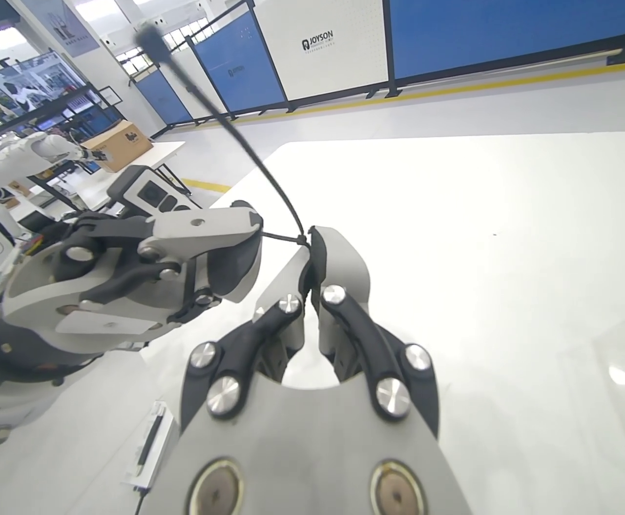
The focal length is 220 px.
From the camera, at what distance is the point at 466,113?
1.612m

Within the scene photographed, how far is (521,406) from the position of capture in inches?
6.63

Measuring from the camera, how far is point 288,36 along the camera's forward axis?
2.312m

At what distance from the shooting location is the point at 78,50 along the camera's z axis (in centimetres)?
318.7

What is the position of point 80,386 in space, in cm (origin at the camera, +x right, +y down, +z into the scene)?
(-129.4, 75.8, 112.5)

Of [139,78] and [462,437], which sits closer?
[462,437]

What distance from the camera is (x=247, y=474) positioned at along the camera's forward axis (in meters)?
0.045

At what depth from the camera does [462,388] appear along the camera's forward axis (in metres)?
0.186

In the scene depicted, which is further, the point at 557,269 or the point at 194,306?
the point at 557,269

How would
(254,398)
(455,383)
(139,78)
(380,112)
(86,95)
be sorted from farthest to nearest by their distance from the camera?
(139,78)
(86,95)
(380,112)
(455,383)
(254,398)

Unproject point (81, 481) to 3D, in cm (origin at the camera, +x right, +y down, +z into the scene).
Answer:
(-98.4, 95.6, 83.5)

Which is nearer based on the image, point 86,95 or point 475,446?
point 475,446

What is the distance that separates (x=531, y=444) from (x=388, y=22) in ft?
8.836

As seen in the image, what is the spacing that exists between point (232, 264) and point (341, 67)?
2904 mm

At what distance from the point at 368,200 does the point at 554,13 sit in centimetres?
229.5

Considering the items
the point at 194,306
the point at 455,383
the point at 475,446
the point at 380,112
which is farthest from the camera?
the point at 380,112

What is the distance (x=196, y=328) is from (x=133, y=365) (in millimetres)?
1251

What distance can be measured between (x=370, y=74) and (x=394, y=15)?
0.476 metres

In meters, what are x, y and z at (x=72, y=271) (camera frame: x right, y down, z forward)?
(-0.121, 0.014, 0.102)

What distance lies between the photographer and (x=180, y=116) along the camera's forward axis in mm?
4077

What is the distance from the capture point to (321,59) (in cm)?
235.3

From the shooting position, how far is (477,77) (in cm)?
184.3

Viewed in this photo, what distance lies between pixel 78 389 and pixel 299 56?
10.708 ft
